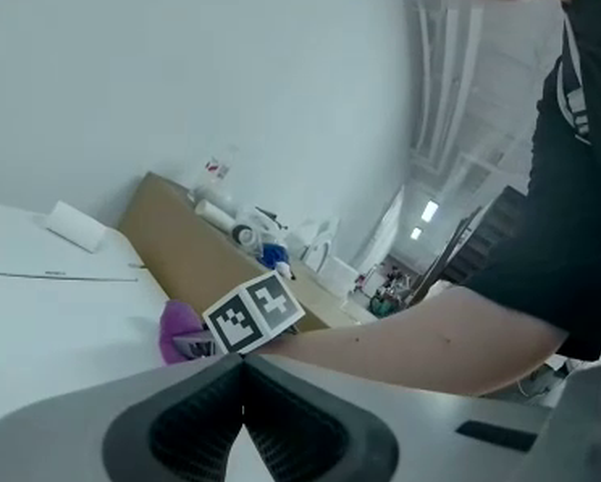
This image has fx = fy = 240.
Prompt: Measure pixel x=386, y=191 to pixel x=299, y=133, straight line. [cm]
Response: Approx. 244.1 centimetres.

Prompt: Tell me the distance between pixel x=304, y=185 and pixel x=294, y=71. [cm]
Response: Approx. 65.7 centimetres.

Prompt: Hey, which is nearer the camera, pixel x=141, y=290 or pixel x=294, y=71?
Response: Pixel x=141, y=290.

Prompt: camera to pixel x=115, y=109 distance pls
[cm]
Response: Approx. 44.8 centimetres.

